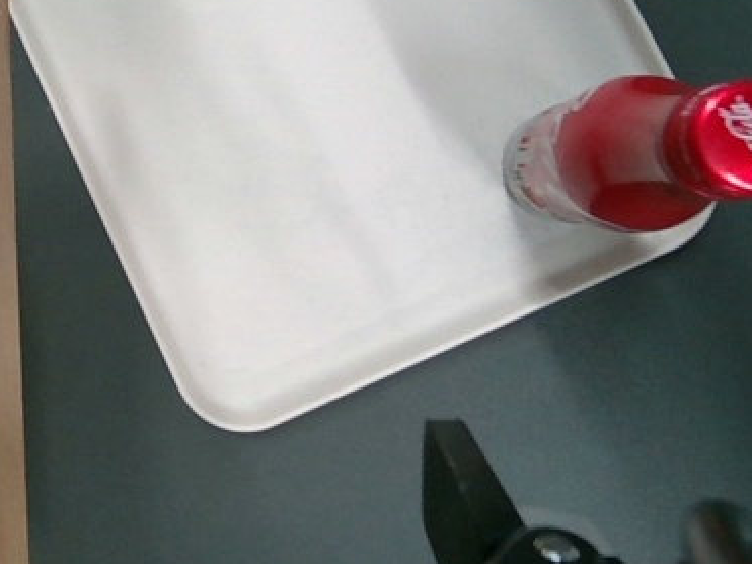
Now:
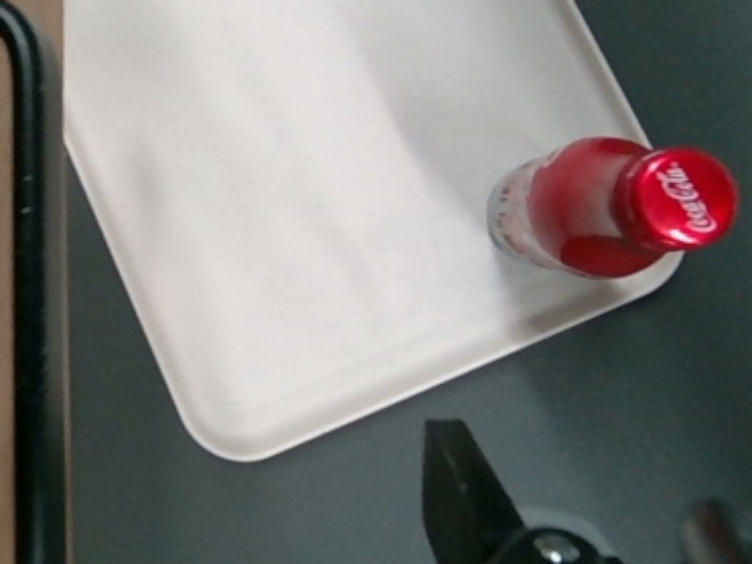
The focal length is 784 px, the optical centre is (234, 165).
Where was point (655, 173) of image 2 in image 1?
[716, 109]
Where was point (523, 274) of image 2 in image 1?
[542, 230]
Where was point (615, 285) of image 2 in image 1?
[642, 239]
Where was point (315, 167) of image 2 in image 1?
[316, 118]
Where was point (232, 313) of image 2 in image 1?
[228, 276]
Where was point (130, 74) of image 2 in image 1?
[115, 20]
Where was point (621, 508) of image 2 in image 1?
[644, 475]
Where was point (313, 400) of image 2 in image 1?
[316, 367]
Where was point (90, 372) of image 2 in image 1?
[78, 340]
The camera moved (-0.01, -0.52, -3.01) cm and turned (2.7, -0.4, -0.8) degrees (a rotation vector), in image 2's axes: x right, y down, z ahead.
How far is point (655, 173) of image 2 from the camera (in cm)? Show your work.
In image 1: (716, 109)
Lens distortion: small
With the camera's turn undone = (716, 109) rotated by (-2.7, 0.4, 0.8) degrees = (723, 153)
Parallax in x = 723 - 655 = 68 px
Pixels from centre = 723 - 234 = 489 px
Depth = (focal length · move right - pixels from centre · move ahead) / parallax = (784 · (-0.01) - 489 · (-3.01)) / 68 = (-7.84 - (-1471.89)) / 68 = 1464.05 / 68 = 21.5 cm
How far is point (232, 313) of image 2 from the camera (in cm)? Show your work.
In image 1: (228, 276)
Lens distortion: small
With the camera's turn undone = (228, 276) rotated by (-2.7, 0.4, 0.8) degrees = (232, 314)
Parallax in y = 314 - 313 = 1 px, too small to triangulate
Estimated depth ≈ 41.5 cm
